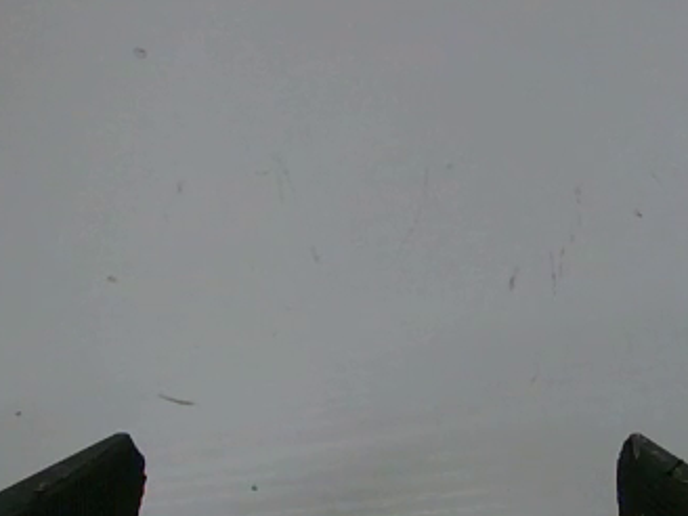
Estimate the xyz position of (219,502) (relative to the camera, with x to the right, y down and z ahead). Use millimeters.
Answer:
(-36, 71, 238)

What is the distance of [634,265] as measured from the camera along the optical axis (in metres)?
0.258

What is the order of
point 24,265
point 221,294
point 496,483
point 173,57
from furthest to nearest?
point 173,57 > point 24,265 > point 221,294 > point 496,483

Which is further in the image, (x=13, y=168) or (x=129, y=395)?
(x=13, y=168)

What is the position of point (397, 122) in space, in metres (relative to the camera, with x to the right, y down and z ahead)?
(0.020, -0.049, 0.310)

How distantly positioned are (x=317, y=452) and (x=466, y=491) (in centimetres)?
4.6

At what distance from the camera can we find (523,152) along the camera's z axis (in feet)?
0.957

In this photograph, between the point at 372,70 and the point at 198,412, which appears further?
the point at 372,70

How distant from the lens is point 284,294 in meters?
0.275

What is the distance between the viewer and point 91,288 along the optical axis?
29.2cm

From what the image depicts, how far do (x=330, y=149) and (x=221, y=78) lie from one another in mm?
62

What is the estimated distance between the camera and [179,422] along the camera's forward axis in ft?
0.837

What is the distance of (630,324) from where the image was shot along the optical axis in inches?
9.70

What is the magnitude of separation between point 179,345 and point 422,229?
0.089 m

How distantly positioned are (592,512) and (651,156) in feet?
0.422

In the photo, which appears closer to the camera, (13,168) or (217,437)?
(217,437)

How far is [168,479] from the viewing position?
0.245m

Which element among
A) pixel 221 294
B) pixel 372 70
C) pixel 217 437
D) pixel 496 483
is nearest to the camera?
pixel 496 483

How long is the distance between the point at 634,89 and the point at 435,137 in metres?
0.074

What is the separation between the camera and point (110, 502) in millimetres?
131

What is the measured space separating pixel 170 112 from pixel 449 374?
160mm

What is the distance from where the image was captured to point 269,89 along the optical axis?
33.2 cm

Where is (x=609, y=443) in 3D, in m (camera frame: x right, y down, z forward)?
(0.076, 0.053, 0.226)
